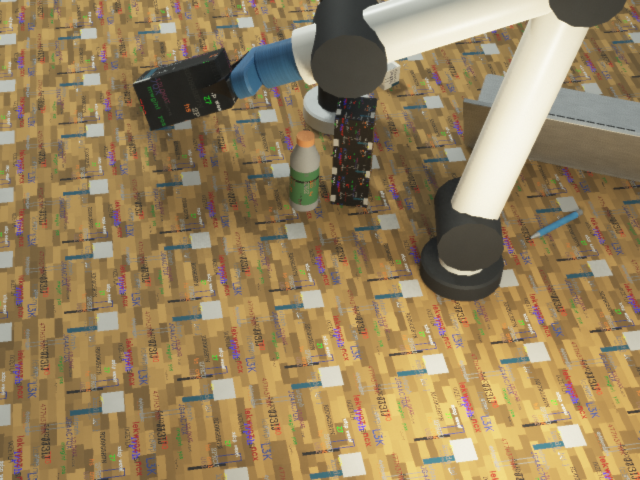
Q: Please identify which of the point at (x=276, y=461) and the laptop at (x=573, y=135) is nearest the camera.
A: the point at (x=276, y=461)
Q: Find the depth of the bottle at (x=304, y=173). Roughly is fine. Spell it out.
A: one hundred ninety-six centimetres
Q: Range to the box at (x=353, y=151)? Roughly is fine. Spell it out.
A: one hundred ninety-five centimetres
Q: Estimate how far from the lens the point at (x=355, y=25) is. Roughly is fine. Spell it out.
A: one hundred fifty-five centimetres
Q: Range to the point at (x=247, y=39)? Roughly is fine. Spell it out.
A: two hundred forty centimetres
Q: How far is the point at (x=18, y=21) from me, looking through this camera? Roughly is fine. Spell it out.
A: two hundred forty-three centimetres
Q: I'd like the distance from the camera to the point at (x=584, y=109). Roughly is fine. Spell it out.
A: two hundred twenty-five centimetres
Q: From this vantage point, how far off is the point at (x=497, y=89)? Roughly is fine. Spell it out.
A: two hundred twenty-nine centimetres
